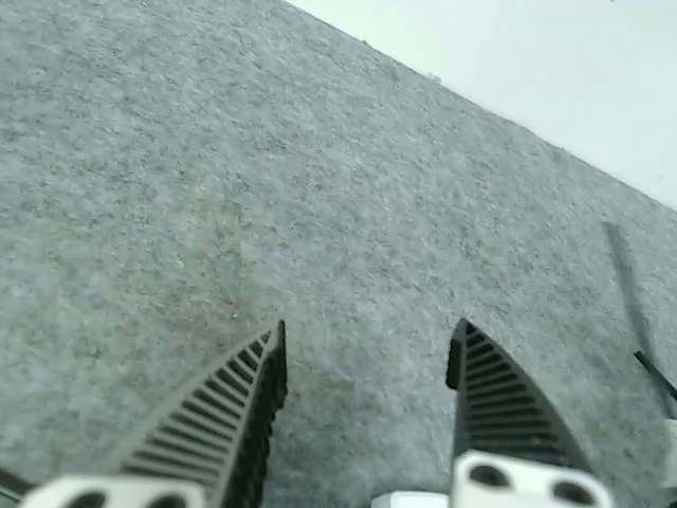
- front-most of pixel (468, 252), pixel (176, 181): Pixel (176, 181).
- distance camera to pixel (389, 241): 9 inches.
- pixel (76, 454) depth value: 6 inches.
